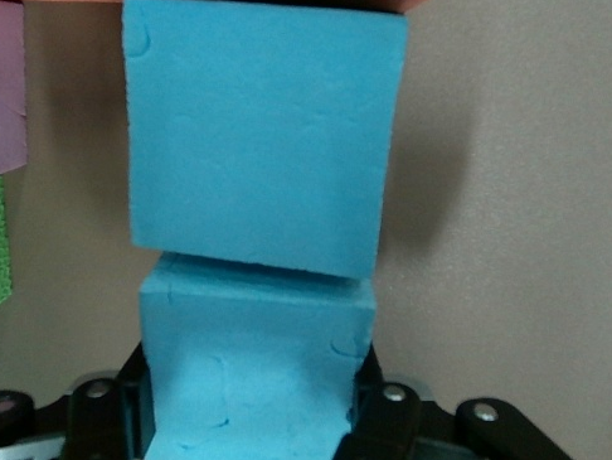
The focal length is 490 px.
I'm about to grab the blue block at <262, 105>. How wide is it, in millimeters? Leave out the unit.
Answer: 57
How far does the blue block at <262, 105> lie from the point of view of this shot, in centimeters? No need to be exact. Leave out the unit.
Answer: 10
